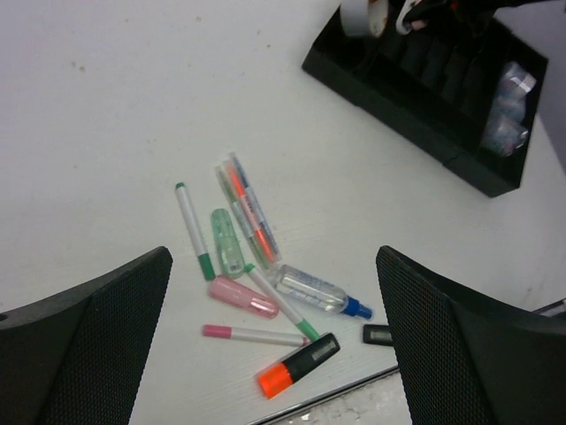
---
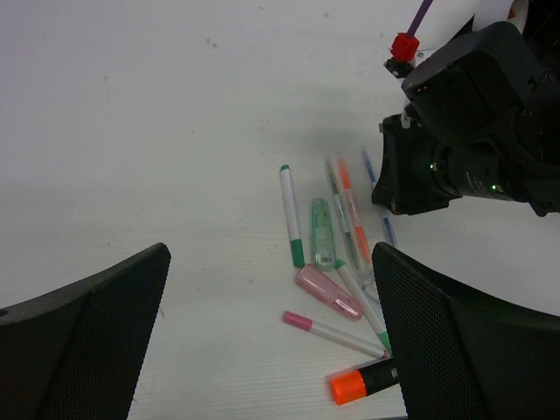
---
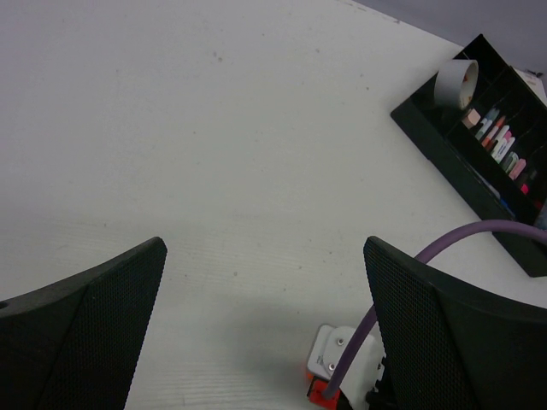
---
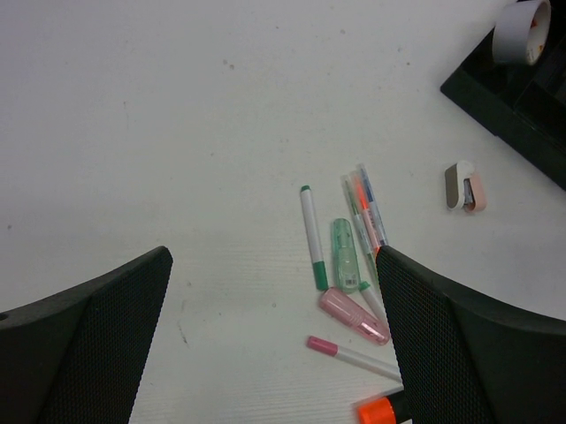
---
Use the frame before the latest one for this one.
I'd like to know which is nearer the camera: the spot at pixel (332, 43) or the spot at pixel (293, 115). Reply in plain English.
The nearer one is the spot at pixel (293, 115).
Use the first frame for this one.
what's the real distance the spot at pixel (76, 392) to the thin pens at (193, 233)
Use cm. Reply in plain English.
The distance is about 32.6 centimetres.
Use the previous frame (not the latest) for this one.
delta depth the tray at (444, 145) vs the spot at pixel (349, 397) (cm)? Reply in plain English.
28.9 centimetres behind.
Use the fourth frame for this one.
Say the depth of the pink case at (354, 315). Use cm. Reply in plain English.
Maybe 36.8 centimetres.
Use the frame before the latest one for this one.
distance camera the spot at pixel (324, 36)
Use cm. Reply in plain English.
It's about 58.2 centimetres away.
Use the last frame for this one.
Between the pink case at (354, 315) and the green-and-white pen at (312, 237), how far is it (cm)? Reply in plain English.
~9.7 centimetres
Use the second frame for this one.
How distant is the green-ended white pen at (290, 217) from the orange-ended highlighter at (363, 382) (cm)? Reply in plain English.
About 19.2 centimetres.
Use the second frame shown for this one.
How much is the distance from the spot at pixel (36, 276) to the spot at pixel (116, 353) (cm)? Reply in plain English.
The distance is about 29.5 centimetres.
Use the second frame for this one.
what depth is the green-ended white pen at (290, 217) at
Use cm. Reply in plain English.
39.8 centimetres from the camera.
